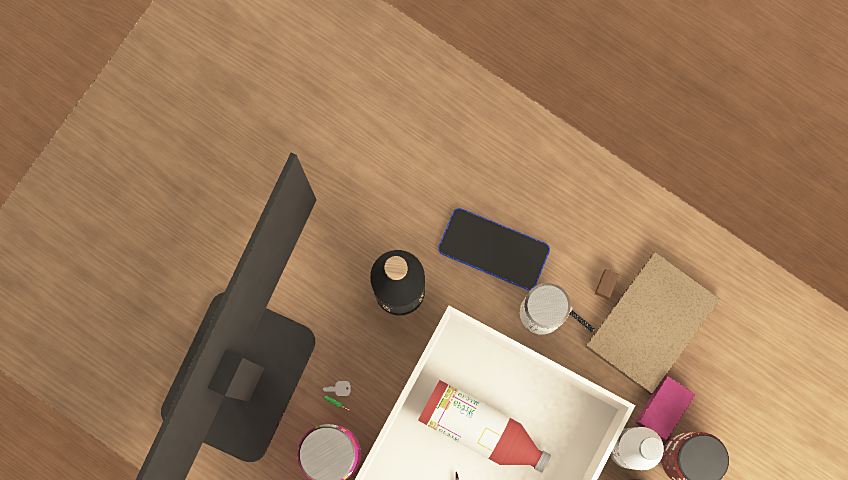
Depth to the bottle near (x=638, y=449), please. Round it. The camera is 2.0 m from the bottle near (x=638, y=449).
depth of the box near (x=652, y=323)
Round it. 2.2 m or so.
Compute the depth of the jar near (x=329, y=453) in camera coordinates. Round it. Estimated at 2.1 m.
How far away does the phone near (x=494, y=249) sit from the point where this was shot? Round it. It's about 2.3 m away.
Does the point at (x=202, y=277) lie beyond 1.3 m of the camera? yes
Between the phone near (x=494, y=249) and the jar near (x=329, y=453), how far is it? Round it. About 0.4 m apart.
Is the point at (x=186, y=322) more distant from the camera than 1 m? yes
camera to the point at (x=589, y=409) distance pls
Round it. Looks like 2.3 m.
